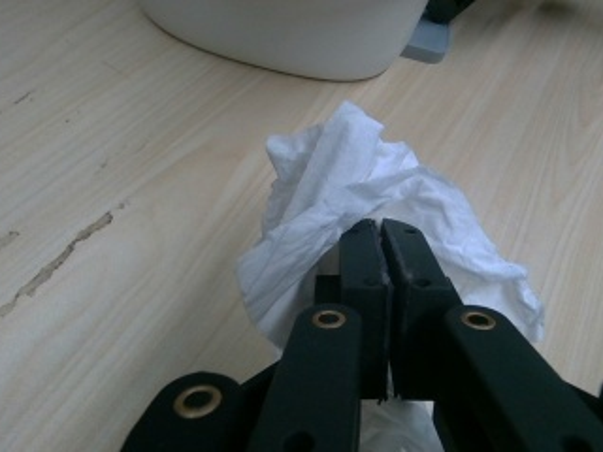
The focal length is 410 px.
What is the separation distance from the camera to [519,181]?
0.802 feet

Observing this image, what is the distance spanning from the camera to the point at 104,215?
0.20m

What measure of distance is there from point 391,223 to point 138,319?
4.89 inches

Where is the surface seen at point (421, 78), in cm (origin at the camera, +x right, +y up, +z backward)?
(8.2, 10.2, -27.4)

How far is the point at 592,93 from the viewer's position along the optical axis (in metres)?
0.29

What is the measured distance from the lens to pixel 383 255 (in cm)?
9.2

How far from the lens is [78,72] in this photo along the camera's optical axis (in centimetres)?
23.6

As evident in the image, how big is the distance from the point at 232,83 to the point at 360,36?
0.261 ft

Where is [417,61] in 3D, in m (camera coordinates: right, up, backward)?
(0.082, 0.116, -0.282)

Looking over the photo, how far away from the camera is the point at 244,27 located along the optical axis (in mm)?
230

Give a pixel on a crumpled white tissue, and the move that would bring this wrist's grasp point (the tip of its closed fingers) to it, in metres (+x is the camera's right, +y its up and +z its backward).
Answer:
(342,174), offset (-0.009, 0.023, -0.008)

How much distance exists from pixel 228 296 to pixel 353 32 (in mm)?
156

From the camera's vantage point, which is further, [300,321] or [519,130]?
[519,130]

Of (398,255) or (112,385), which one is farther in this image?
(112,385)

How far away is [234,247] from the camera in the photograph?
0.660 ft

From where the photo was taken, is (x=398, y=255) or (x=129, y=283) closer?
(x=398, y=255)

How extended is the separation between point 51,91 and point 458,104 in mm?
241

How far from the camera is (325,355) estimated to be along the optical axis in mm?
62
